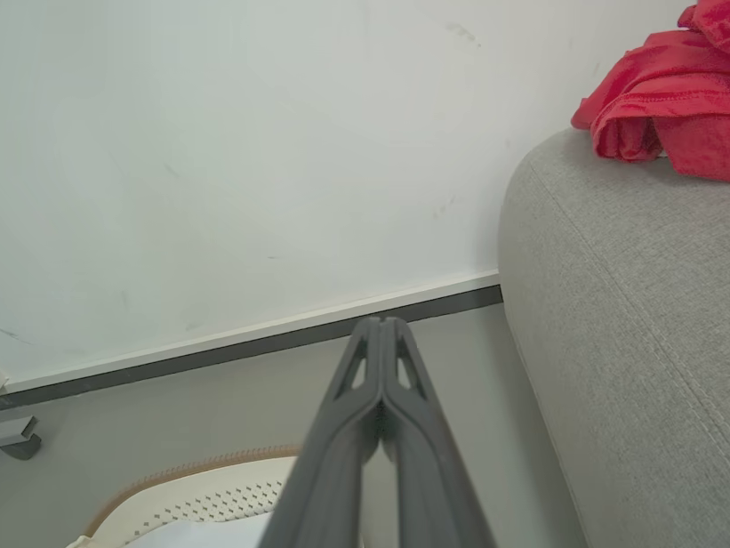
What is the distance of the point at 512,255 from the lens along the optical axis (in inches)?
17.63

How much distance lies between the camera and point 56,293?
77.2 cm

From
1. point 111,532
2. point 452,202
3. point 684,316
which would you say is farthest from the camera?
point 452,202

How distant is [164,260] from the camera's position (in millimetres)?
727

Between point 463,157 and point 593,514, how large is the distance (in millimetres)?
471

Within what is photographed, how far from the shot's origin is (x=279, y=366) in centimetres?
79.8

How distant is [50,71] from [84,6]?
0.099 meters

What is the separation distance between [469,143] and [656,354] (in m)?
0.437

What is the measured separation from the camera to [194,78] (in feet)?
1.873

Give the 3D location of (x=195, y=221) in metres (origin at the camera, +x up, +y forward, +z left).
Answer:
(0.080, 0.686, 0.260)

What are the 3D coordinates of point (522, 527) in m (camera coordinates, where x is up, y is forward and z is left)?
(-0.284, 0.456, -0.175)

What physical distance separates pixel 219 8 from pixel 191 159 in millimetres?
195

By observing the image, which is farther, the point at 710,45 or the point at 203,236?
the point at 203,236

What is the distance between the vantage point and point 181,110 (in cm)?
59.2

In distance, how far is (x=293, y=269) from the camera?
73.2 cm

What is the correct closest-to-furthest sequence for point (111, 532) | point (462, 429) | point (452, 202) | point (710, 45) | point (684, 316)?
point (684, 316), point (710, 45), point (111, 532), point (462, 429), point (452, 202)

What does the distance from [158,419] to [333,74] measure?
65.1 cm

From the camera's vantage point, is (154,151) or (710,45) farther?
(154,151)

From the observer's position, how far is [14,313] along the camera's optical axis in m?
0.800

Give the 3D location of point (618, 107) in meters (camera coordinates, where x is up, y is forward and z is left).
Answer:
(0.113, 0.290, -0.171)

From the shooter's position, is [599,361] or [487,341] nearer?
[599,361]

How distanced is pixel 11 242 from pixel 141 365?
30.1cm

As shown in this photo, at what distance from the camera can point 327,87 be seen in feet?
1.874
